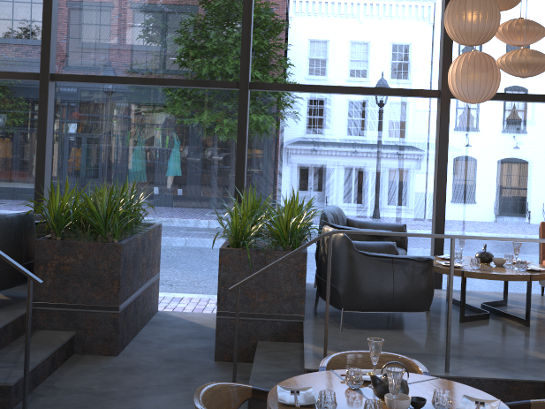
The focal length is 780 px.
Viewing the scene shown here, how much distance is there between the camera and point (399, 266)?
5.94 metres

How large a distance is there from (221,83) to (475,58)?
2.62m

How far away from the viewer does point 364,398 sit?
143 inches

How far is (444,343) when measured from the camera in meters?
5.72

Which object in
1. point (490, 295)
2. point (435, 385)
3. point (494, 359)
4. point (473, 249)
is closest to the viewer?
point (435, 385)

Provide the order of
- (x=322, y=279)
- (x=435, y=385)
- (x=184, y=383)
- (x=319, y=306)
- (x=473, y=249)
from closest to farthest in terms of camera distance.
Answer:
(x=435, y=385), (x=184, y=383), (x=322, y=279), (x=319, y=306), (x=473, y=249)

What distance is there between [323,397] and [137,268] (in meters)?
3.83

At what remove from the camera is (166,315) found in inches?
312

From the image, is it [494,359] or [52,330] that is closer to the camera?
[494,359]

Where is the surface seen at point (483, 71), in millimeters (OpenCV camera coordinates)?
(1857, -1172, 6807)

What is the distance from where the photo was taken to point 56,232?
615 cm

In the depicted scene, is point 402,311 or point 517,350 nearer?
point 517,350

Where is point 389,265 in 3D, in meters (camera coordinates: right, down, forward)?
(0.89, 0.46, 5.93)

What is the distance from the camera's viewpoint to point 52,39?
8.07m

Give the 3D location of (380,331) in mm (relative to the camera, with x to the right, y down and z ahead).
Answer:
(816, 959, 5994)

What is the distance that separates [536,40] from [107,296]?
4326 millimetres

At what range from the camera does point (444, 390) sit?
11.6 feet

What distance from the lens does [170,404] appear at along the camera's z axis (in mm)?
5244

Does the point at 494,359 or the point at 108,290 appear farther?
the point at 108,290

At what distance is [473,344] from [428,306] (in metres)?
0.48

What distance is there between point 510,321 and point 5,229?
4142 mm

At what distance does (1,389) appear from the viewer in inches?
196

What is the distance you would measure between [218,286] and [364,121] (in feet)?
63.5
